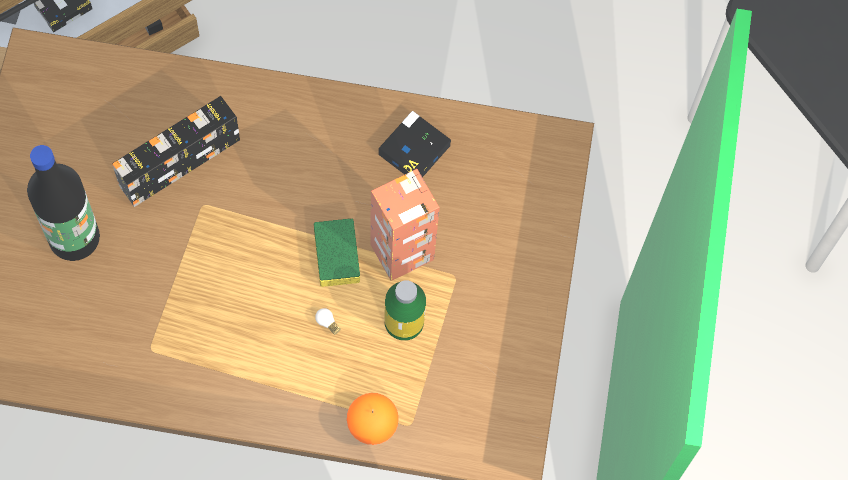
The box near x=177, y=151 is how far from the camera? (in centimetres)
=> 271
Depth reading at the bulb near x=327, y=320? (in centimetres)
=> 269
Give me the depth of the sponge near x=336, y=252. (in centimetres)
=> 272
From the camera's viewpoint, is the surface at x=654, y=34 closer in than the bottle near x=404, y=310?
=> No.
